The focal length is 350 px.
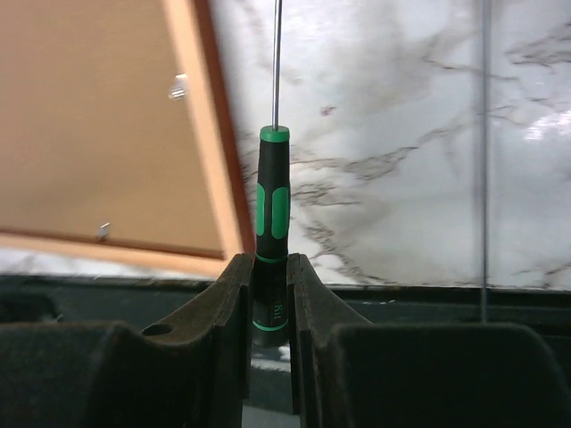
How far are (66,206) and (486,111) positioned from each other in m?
0.309

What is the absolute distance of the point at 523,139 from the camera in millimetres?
151

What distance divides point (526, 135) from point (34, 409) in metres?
0.181

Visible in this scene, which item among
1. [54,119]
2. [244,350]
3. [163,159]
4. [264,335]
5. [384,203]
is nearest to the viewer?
[244,350]

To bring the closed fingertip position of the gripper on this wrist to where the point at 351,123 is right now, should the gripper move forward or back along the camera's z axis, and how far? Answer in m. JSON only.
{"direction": "forward", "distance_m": 0.028}

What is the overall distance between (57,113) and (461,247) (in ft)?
0.909

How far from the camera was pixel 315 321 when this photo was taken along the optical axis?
0.077 meters

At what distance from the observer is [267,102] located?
7.45 inches

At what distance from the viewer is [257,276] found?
13.4cm

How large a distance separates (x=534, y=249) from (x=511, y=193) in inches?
1.25

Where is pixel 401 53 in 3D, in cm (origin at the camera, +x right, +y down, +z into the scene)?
(5.1, -7.3, 15.5)

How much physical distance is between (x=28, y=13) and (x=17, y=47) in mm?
28

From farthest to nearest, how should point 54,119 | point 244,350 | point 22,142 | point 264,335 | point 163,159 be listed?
1. point 22,142
2. point 54,119
3. point 163,159
4. point 264,335
5. point 244,350

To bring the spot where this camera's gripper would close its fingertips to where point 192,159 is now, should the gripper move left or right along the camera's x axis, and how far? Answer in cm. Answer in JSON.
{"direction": "left", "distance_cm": 5.2}

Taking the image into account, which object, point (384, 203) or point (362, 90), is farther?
point (384, 203)

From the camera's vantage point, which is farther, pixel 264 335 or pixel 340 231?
pixel 340 231

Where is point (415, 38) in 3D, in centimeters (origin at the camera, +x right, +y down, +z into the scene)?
(5.5, -7.7, 15.1)

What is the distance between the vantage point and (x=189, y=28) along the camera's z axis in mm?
168

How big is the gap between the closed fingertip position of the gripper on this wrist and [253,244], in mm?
83

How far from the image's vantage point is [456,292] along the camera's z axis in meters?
0.194

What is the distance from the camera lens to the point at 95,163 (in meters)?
0.250

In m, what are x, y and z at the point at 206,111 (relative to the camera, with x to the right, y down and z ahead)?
(-0.043, -0.055, 0.184)

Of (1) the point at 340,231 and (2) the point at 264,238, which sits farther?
(1) the point at 340,231

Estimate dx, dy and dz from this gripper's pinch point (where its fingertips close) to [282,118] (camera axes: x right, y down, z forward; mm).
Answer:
(3, -72, 40)

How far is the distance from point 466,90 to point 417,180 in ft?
0.152

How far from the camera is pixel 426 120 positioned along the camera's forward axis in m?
0.163

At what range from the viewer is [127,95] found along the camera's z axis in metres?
0.212
